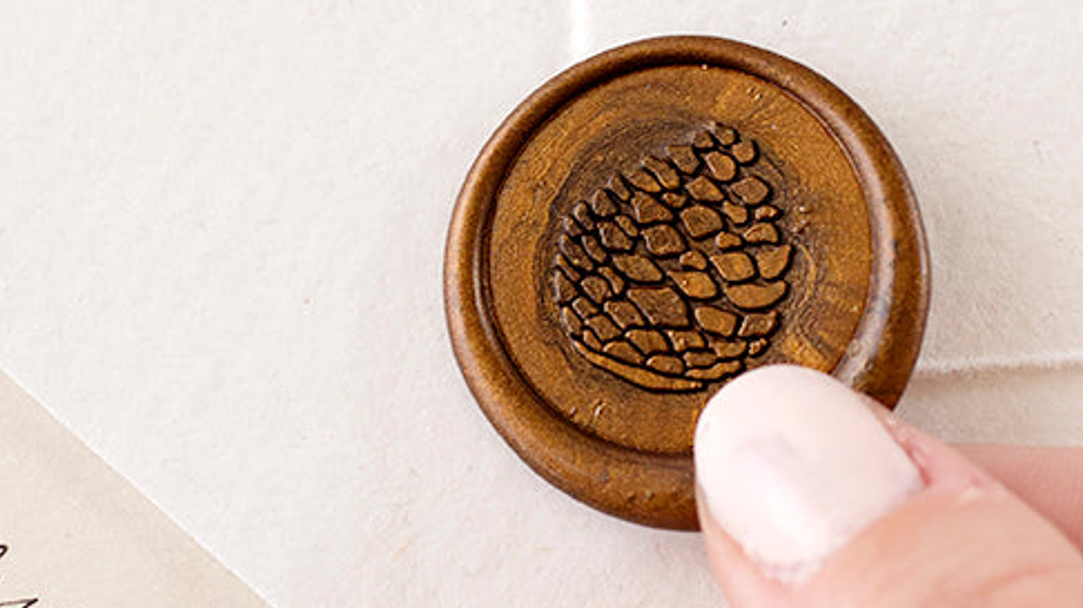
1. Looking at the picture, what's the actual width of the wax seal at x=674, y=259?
1.1 inches
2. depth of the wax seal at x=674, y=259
5.7 inches
